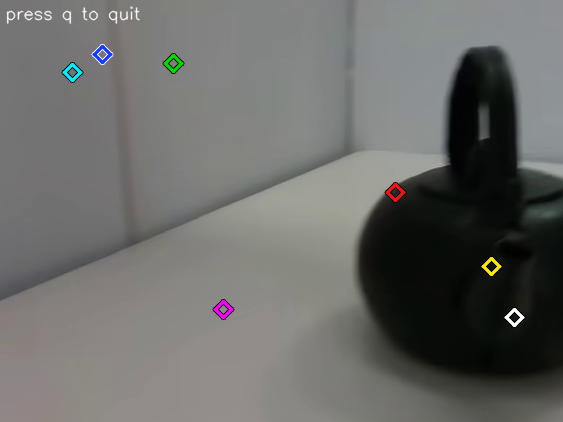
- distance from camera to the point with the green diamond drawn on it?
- 0.568 m
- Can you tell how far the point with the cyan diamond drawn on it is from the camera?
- 0.479 m
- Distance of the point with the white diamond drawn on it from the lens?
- 0.280 m
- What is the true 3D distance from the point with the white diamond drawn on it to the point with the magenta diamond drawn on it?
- 0.194 m
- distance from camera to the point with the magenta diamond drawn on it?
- 0.421 m
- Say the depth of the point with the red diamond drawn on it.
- 0.355 m
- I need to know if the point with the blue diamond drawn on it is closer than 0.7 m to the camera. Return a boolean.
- True
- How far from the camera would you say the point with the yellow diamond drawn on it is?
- 0.263 m
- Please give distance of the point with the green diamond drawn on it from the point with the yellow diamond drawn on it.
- 0.381 m
